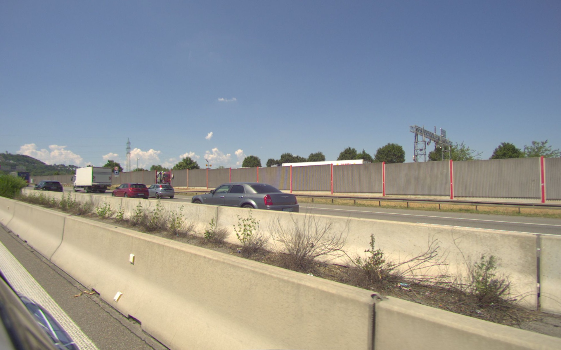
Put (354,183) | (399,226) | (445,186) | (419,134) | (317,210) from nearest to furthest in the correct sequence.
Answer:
(317,210), (399,226), (445,186), (419,134), (354,183)

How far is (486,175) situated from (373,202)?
9.13m

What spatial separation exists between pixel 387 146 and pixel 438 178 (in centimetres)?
5652

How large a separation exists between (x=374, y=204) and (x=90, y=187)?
122 ft

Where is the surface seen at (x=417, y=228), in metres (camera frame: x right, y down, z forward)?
(4.82, 1.81, 9.93)

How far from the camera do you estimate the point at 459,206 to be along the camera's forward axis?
21906 millimetres

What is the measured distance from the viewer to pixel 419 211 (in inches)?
725

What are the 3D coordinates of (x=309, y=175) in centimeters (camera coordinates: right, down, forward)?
(402, 17, 3541)

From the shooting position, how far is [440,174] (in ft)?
85.6

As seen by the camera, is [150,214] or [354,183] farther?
[354,183]

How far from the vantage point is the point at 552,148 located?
43867 millimetres

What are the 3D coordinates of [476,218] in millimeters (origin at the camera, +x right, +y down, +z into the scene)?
(9648, 2114, 14067)

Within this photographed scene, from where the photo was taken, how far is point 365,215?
1511 cm

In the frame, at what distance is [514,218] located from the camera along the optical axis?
14.8m

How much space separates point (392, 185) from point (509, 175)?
9034 mm

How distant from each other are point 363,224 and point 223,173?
37.3 metres

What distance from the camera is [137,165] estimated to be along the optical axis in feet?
221

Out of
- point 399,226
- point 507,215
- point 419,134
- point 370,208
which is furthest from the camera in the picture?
point 419,134

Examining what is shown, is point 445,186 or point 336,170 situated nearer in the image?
point 445,186

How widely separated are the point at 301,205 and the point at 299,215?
329 millimetres

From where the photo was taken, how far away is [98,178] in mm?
40250

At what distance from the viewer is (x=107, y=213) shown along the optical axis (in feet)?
37.7

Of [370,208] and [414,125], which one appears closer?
[370,208]
